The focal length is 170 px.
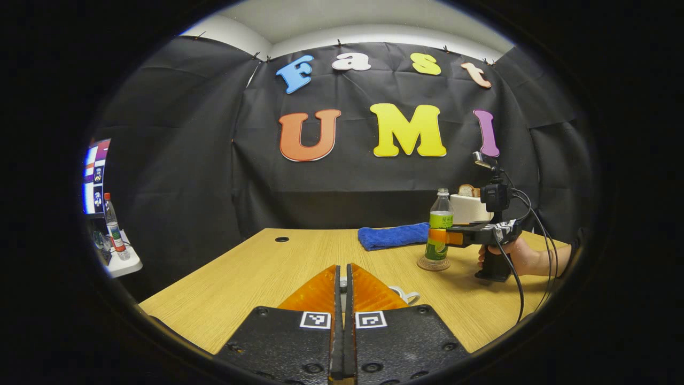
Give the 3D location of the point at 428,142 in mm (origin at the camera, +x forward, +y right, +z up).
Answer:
(654, 387, 272)

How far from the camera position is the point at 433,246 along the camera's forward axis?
1.092 feet

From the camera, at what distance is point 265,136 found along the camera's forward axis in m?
0.757

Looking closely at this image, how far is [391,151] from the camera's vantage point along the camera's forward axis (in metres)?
0.686

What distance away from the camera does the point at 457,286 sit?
9.02 inches

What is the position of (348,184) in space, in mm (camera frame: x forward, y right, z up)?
(710, 28, 57)

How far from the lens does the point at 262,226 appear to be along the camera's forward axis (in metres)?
0.782

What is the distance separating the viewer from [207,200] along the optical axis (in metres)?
0.615

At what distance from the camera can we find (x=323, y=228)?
73.9 cm

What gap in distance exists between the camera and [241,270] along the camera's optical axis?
1.077 feet

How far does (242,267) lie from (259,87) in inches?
41.97

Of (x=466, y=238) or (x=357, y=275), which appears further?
(x=466, y=238)

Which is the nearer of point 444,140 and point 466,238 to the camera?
point 466,238

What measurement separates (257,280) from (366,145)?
26.60 inches

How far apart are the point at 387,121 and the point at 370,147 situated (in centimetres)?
17.0

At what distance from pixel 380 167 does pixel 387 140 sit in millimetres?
141
